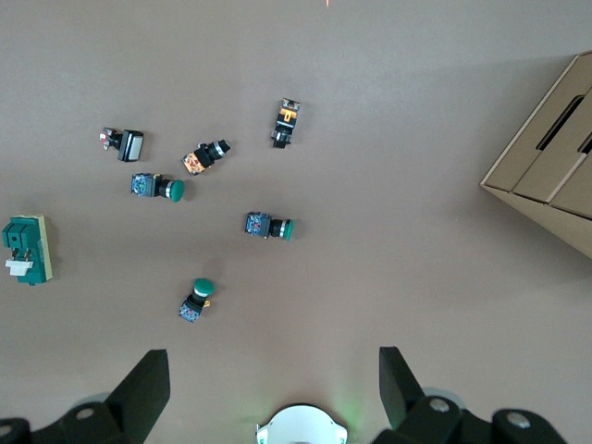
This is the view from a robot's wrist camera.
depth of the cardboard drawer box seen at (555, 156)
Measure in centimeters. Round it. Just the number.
48

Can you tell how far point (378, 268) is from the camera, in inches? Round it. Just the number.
26

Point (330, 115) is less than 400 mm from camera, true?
No.

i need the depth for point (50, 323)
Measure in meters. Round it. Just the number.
0.69

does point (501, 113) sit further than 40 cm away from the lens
Yes.

